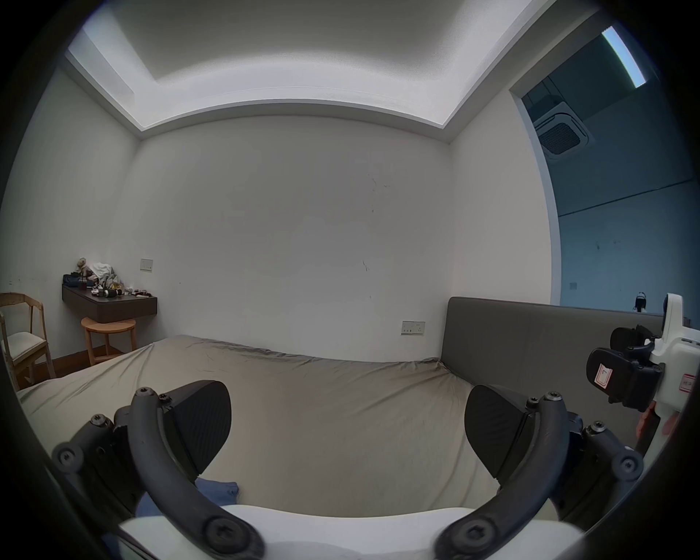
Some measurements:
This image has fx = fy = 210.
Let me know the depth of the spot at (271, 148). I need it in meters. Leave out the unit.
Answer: 1.30
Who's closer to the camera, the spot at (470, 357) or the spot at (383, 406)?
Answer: spot at (383, 406)
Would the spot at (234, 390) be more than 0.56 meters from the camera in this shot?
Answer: Yes
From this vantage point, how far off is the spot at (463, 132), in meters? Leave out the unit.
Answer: 1.26
